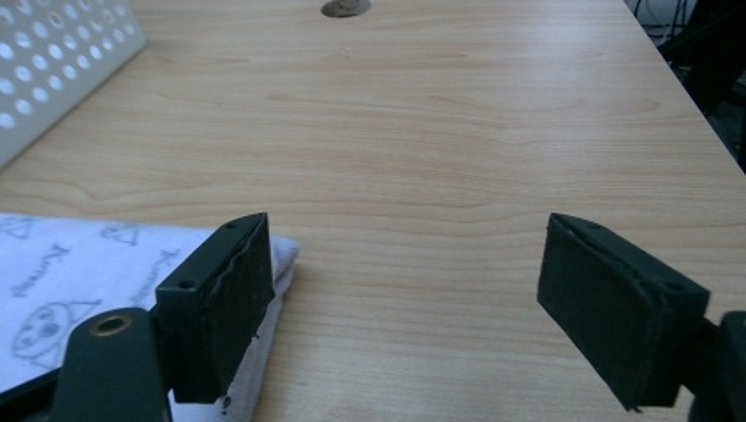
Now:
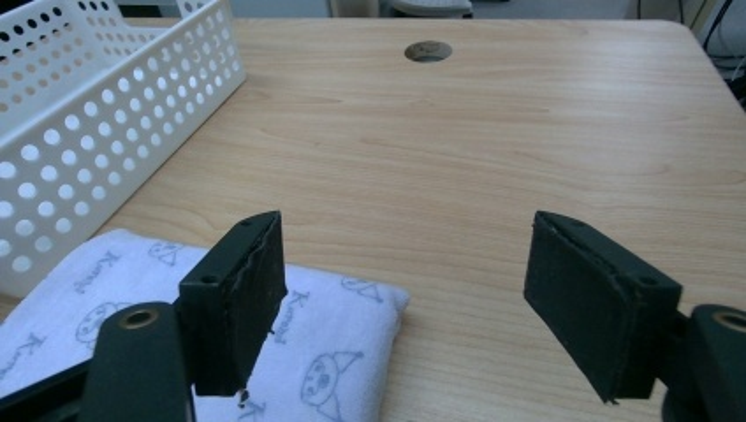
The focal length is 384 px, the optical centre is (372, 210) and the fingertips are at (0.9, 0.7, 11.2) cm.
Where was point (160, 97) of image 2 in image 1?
[24, 58]
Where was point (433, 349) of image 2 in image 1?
[330, 302]
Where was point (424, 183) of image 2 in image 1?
[332, 134]
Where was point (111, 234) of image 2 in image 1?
out of view
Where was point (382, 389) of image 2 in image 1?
[268, 353]
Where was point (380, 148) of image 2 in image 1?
[288, 103]
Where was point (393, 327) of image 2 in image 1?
[281, 285]
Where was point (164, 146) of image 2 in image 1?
[41, 117]
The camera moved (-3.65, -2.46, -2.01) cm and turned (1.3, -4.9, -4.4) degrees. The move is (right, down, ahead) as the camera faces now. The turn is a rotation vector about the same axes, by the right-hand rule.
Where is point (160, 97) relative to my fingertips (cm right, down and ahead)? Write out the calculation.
In image 1: (24, 58)
Lens distortion: small
With the camera's turn undone = (24, 58) rotated by (-1.3, 4.9, 4.4) degrees = (93, 55)
Shift in x = 93 - 160 = -67 px
Pixels from centre = 93 - 372 = -279 px
Depth = (focal length * move right - pixels from centre * move ahead) / shift = (384 * (-3.65) - (-279) * (-2.01)) / (-67) = (-1401.6 - 560.79) / (-67) = -1962.39 / (-67) = 29.3 cm
Right of the camera = (x - centre x) * depth / focal length = (160 - 372) * 29.3 / 384 = -16.2 cm
Down from the camera = (y - centre y) * depth / focal length = (97 - 210) * 29.3 / 384 = -8.6 cm
Offset = (right, down, depth) - fingertips = (-16.2, -8.6, 29.3) - (0.9, 0.7, 11.2) = (-17.1, -9.3, 18.1) cm
Would closing now pinch that exact spot? no
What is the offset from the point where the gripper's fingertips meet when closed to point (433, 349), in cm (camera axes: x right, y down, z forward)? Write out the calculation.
In image 1: (330, 302)
Lens distortion: small
With the camera's turn undone = (330, 302) rotated by (-1.3, 4.9, 4.4) degrees = (356, 308)
Shift in x = 356 - 433 = -77 px
Pixels from centre = 356 - 372 = -16 px
Depth = (focal length * move right - pixels from centre * move ahead) / shift = (384 * (-3.65) - (-16) * (-2.01)) / (-77) = (-1401.6 - 32.16) / (-77) = -1433.76 / (-77) = 18.6 cm
Right of the camera = (x - centre x) * depth / focal length = (433 - 372) * 18.6 / 384 = 3.0 cm
Down from the camera = (y - centre y) * depth / focal length = (349 - 210) * 18.6 / 384 = 6.7 cm
Offset = (right, down, depth) - fingertips = (3.0, 6.7, 18.6) - (0.9, 0.7, 11.2) = (2.1, 6.0, 7.4) cm
Would closing now pinch that exact spot? no
